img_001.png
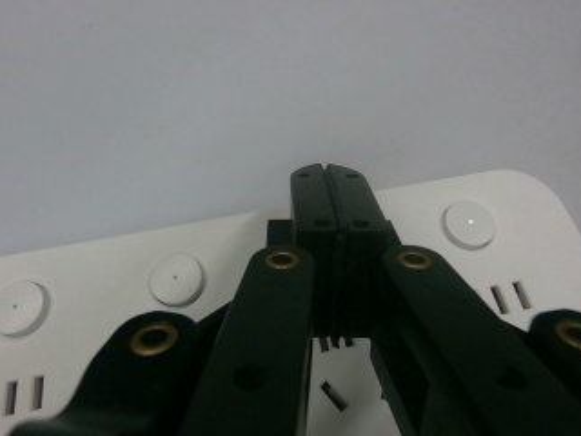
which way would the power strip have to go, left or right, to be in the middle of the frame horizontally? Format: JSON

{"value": "right"}

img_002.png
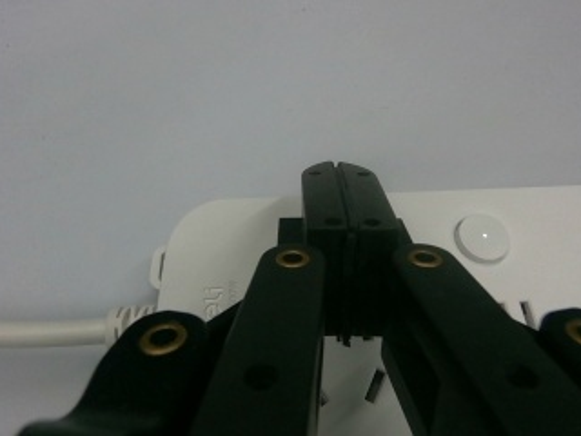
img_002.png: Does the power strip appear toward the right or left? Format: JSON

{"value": "right"}

